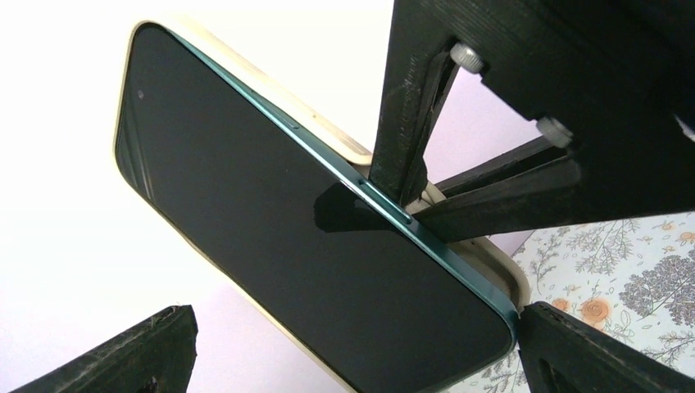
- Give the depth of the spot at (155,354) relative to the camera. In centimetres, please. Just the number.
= 7.7
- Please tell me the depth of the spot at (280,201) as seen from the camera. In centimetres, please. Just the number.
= 11.1
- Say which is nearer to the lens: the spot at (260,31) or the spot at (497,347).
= spot at (497,347)
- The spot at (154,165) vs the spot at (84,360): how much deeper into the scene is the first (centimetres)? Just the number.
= 6.9
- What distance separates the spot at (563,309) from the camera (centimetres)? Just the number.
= 43.7
